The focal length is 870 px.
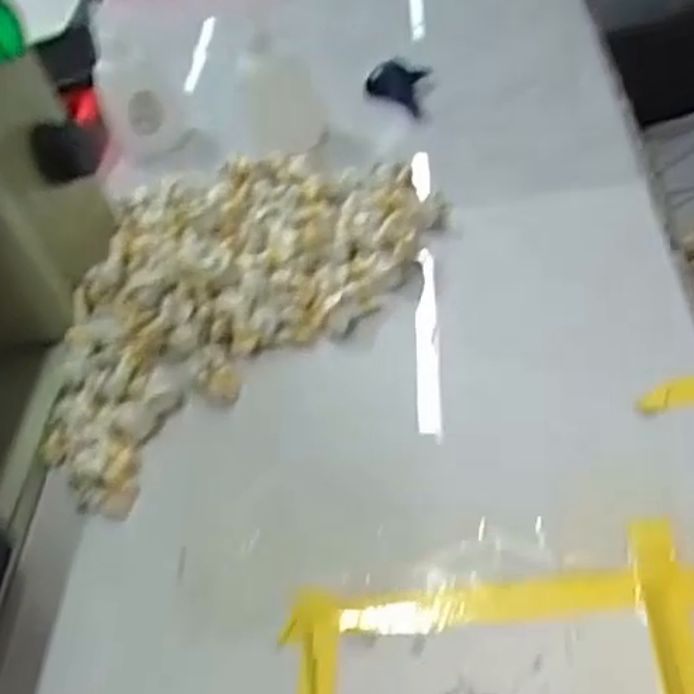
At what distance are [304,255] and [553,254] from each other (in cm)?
13.0

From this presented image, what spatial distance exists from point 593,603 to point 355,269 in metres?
0.205

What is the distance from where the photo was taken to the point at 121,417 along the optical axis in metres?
0.401

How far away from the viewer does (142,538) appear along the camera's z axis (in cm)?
36.9

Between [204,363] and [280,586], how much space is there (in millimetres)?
121

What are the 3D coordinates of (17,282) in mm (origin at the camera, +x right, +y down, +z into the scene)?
(-152, -31, 421)

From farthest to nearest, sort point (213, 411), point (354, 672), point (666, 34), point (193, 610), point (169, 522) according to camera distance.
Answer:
point (666, 34), point (213, 411), point (169, 522), point (193, 610), point (354, 672)

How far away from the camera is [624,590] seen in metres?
0.294

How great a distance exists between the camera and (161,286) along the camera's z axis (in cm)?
43.2

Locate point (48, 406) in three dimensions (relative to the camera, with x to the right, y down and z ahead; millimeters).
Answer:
(-136, 27, 417)

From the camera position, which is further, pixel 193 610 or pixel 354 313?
pixel 354 313

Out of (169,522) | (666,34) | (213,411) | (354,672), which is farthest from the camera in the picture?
(666,34)

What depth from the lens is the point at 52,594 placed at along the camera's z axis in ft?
1.211

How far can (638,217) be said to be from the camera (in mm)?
444

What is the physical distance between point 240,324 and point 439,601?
0.171 meters

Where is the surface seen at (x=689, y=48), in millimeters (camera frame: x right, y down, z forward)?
(284, -248, 697)

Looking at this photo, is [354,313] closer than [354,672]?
No

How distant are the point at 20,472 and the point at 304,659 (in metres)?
0.173

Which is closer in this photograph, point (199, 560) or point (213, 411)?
point (199, 560)

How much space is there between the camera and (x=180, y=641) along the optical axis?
0.327 meters

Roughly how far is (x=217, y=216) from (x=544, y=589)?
266 millimetres

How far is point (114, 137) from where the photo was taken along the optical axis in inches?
22.97

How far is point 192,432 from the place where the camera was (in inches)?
16.00
